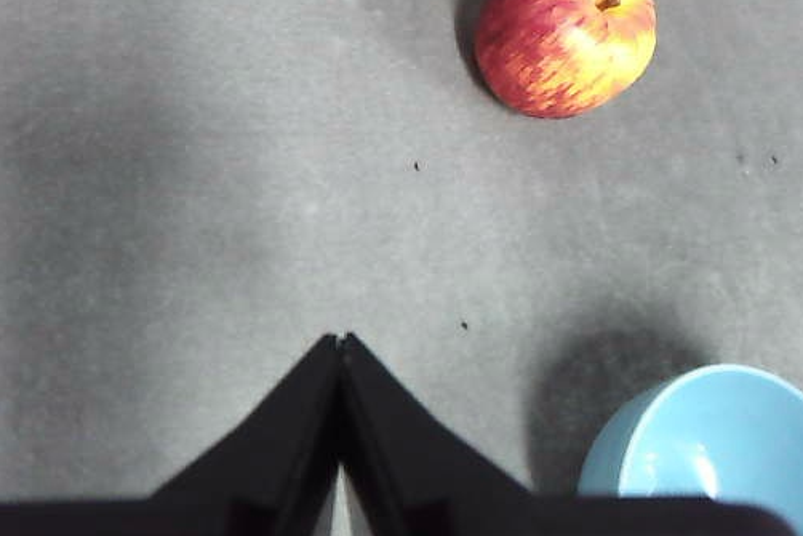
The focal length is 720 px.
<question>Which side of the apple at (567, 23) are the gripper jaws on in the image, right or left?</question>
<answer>left</answer>
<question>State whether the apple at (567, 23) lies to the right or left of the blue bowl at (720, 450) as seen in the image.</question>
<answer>left</answer>
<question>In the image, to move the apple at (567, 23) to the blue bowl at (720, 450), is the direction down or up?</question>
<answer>down</answer>
